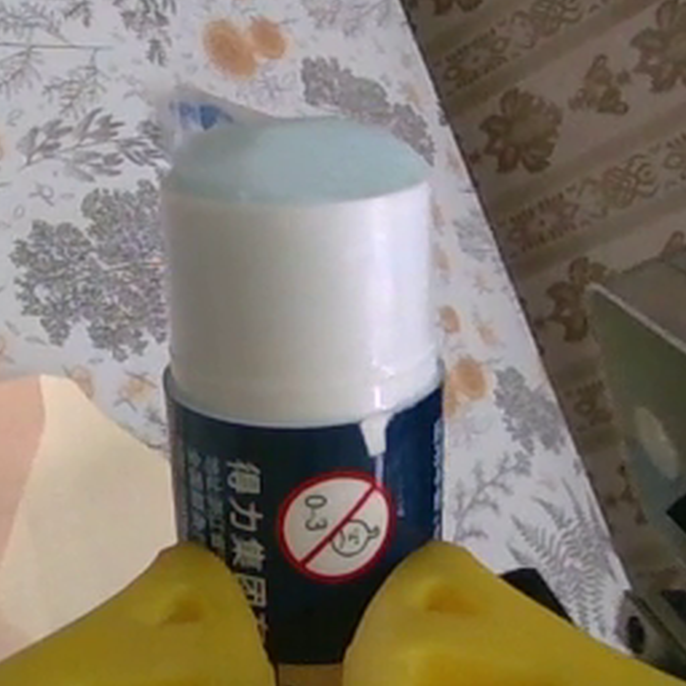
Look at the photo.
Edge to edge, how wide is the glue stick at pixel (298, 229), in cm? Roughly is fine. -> approx. 2 cm
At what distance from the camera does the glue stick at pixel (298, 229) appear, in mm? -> approx. 75 mm
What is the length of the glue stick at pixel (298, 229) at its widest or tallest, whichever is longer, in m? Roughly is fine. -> approx. 0.04 m
